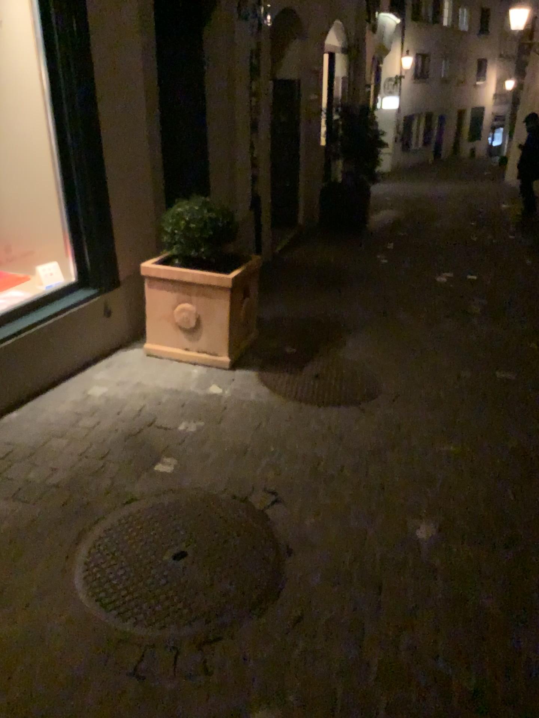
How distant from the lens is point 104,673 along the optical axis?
160cm

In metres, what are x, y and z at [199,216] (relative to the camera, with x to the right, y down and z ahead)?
(-0.39, -0.76, 3.38)

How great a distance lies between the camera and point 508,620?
1796 mm

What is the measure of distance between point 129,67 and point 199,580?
296 centimetres

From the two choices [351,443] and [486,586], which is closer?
[486,586]

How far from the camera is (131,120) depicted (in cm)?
368

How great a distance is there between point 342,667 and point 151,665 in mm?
516

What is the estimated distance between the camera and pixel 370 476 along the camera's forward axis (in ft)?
8.18

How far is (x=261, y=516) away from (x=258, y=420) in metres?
0.73

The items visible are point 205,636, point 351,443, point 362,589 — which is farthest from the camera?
point 351,443

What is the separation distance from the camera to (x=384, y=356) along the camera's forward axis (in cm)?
377

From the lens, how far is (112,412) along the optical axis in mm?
2930

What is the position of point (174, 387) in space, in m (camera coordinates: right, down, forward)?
(-0.50, 0.19, 3.21)

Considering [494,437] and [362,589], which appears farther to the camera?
[494,437]

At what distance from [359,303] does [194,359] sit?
182cm

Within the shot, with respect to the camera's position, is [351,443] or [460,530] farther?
[351,443]

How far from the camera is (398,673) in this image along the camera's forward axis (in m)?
1.60

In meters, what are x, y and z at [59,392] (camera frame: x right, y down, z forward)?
(-1.08, 0.21, 3.10)

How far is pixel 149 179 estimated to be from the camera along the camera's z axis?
13.1 ft

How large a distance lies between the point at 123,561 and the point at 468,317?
3.40 meters

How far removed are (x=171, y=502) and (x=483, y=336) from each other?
2.73 meters

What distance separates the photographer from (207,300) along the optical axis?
11.1ft

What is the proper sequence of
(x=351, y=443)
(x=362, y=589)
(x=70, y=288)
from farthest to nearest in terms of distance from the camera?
1. (x=70, y=288)
2. (x=351, y=443)
3. (x=362, y=589)
